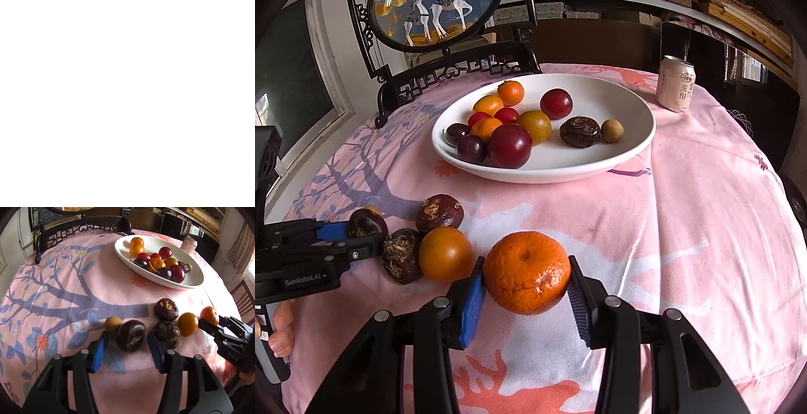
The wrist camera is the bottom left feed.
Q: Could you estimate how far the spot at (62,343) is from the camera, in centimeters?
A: ~10.5 centimeters
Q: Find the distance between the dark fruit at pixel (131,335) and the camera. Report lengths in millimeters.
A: ~97 millimeters
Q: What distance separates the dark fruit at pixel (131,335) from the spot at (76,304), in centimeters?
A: ~9.9 centimeters
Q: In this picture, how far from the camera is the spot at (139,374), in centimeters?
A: ~10.2 centimeters
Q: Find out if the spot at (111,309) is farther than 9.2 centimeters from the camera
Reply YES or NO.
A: YES
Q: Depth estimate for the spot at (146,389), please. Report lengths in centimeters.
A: ~9.1 centimeters
